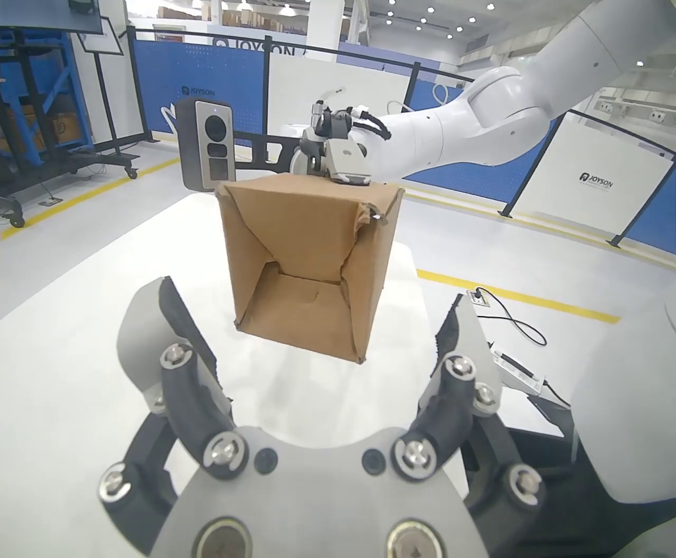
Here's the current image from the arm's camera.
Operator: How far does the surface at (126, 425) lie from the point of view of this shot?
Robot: 24.0 centimetres
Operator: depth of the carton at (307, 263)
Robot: 13.4 centimetres
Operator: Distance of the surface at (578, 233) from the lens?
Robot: 279.4 centimetres
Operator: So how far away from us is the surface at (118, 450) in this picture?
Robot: 22.2 centimetres
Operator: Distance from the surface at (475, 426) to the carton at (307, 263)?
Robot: 9.7 centimetres
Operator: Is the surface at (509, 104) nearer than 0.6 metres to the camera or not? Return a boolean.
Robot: True
